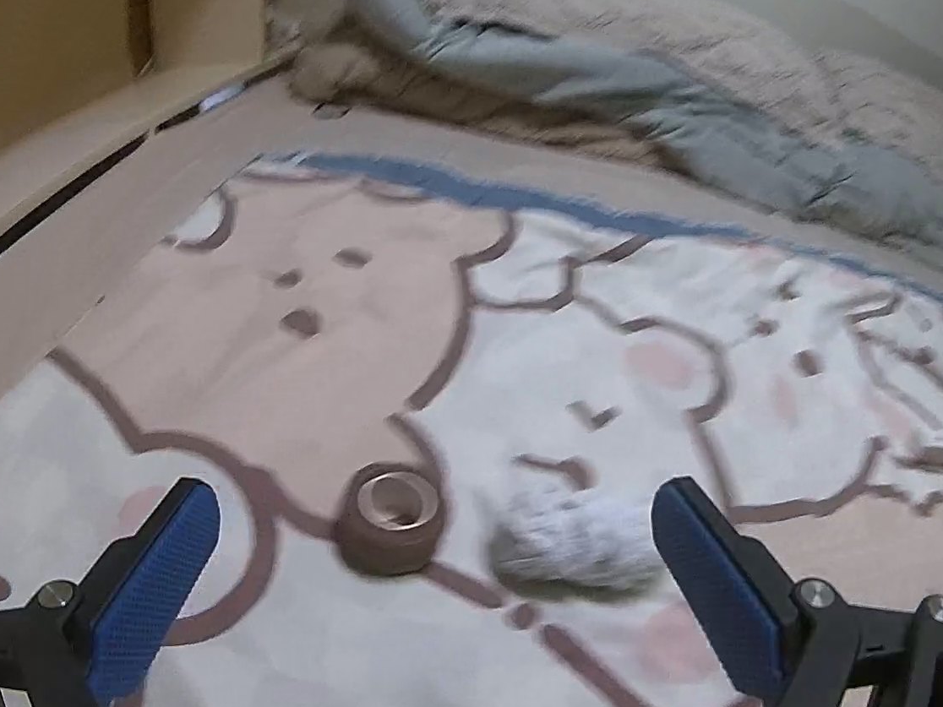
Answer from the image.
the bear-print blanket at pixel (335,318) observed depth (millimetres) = 325
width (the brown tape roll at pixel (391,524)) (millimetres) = 41
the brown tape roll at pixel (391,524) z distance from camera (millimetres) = 199
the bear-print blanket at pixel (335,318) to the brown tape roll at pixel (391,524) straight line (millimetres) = 159
